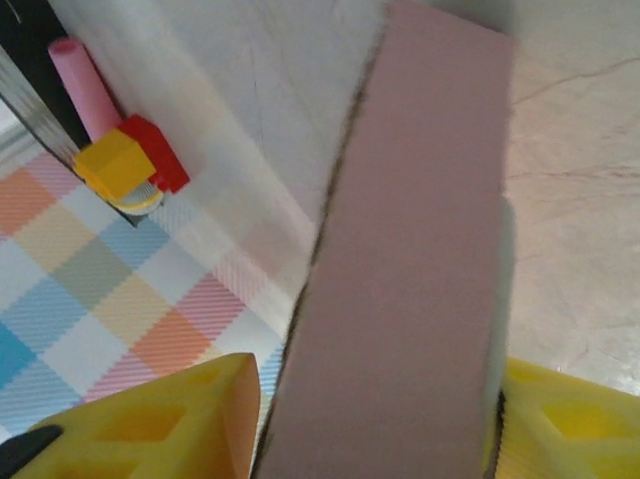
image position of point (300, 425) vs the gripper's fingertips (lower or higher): Lower
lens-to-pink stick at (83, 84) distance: 328 mm
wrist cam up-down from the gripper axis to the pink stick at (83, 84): Up by 8 mm
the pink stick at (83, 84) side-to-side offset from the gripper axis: Left by 202 mm
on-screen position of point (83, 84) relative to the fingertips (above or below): Above
